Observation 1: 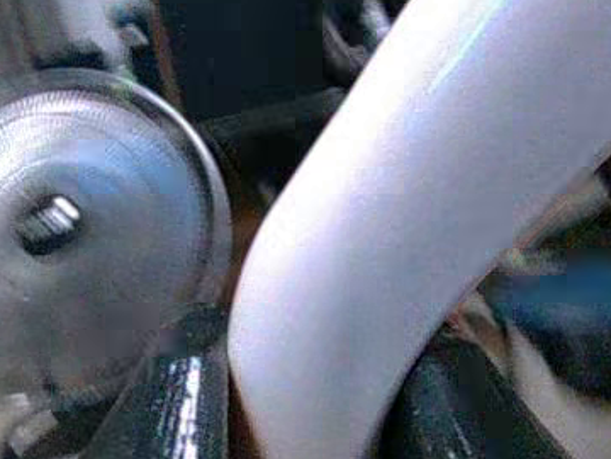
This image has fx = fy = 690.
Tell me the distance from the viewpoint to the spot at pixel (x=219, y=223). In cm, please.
Close to 84.9 cm.

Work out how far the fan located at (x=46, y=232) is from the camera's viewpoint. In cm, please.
Around 82.8 cm.

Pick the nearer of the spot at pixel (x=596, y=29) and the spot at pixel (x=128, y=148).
It's the spot at pixel (x=596, y=29).

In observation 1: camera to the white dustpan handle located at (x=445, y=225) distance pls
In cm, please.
Estimated at 6.9 cm.

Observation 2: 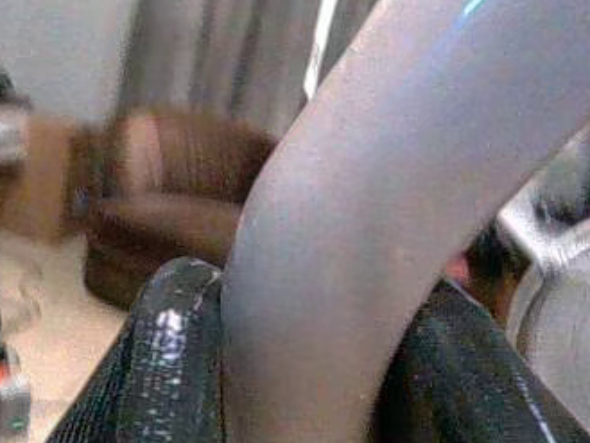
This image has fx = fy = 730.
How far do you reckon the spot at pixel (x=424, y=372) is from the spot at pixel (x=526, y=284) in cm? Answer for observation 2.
103.9 cm or so.

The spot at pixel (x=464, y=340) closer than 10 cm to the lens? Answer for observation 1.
Yep

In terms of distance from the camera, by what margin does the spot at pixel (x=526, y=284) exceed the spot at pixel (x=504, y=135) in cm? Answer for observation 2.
Around 98.9 cm, I think.

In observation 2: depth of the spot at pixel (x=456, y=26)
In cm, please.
I'd estimate 6.9 cm.

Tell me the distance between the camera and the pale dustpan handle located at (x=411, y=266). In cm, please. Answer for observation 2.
Roughly 7.2 cm.

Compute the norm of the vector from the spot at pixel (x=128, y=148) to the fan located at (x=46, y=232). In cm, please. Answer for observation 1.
That's roughly 14.6 cm.

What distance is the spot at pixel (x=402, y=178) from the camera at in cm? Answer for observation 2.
It's 7.0 cm away.

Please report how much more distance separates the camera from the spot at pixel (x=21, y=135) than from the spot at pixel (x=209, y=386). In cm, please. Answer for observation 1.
The spot at pixel (x=21, y=135) sits 78.9 cm further back.

